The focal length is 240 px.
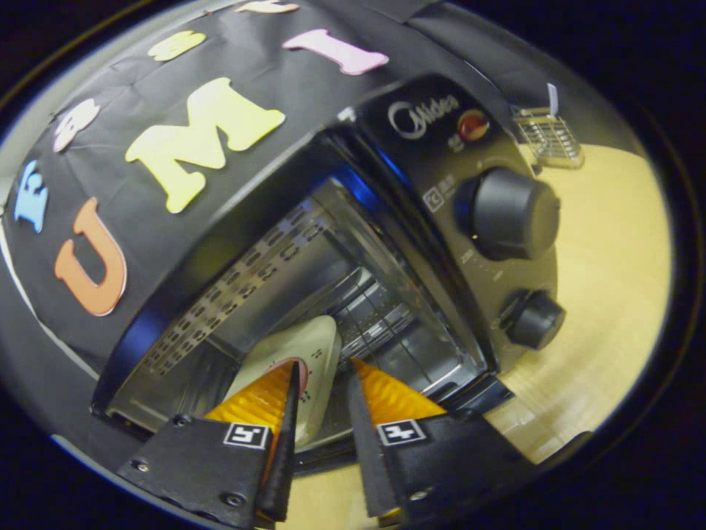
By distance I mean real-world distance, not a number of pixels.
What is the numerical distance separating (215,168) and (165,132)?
0.197 m

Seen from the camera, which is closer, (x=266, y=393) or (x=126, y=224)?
(x=266, y=393)

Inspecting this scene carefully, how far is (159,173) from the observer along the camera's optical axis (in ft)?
1.144

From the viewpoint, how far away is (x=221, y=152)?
0.387m

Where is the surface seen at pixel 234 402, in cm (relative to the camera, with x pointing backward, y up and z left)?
(-7.1, -6.3, 4.5)

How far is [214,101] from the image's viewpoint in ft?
1.140

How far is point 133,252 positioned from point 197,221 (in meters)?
0.189

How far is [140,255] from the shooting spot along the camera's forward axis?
36.5cm

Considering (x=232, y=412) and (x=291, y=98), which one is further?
(x=291, y=98)

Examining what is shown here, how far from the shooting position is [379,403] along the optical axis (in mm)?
80

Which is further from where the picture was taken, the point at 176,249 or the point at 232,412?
the point at 176,249

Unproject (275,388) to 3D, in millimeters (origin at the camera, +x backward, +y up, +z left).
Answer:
(-90, -64, 33)

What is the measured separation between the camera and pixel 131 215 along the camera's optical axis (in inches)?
13.39

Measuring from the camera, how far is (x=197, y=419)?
1.84 inches

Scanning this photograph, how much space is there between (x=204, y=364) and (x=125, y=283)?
40.1cm

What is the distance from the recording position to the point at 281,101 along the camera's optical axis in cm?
39.0

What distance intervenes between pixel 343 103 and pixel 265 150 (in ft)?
0.722
